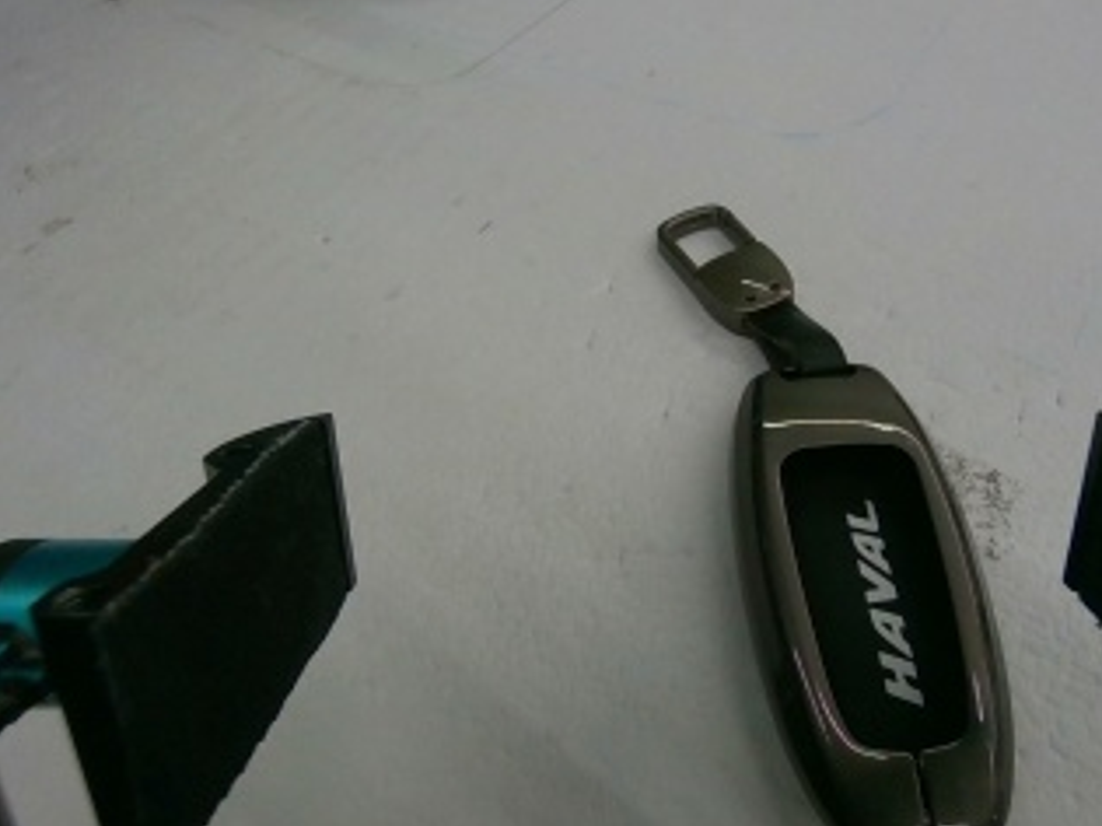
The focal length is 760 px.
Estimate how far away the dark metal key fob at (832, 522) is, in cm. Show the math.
Actual span: about 3.9 cm
Edges: (739, 545), (950, 494)
Span in the image = sqrt((950 - 739)^2 + (545 - 494)^2) = 217 px
Depth = focal length * actual span / span in the image = 760 * 3.9 / 217 = 13.7 cm
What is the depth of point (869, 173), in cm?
21.6
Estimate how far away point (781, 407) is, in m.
0.148
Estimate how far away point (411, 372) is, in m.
0.180
